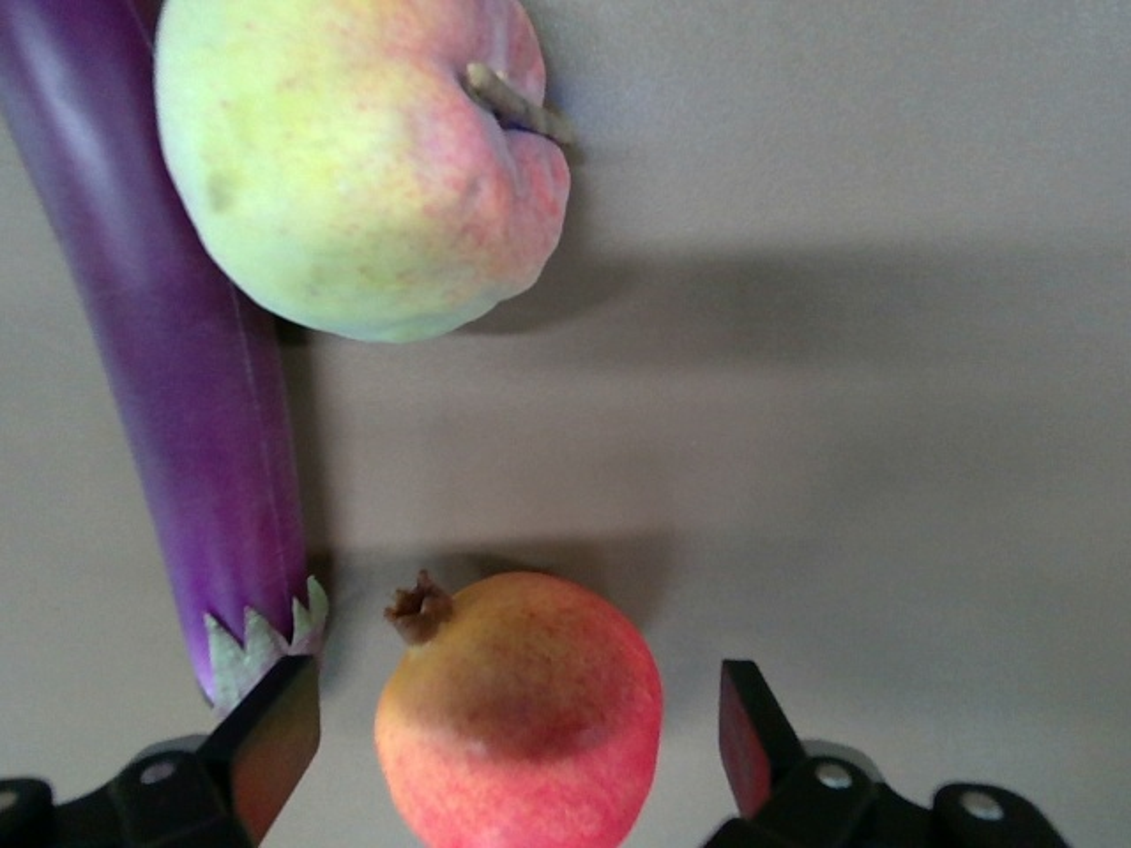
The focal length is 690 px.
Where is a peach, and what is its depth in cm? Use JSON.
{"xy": [352, 170], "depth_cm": 10.8}
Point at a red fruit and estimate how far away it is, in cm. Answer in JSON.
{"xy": [520, 725], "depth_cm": 15.8}
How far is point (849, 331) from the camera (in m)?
0.182
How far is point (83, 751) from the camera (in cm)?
25.7
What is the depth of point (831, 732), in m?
0.230
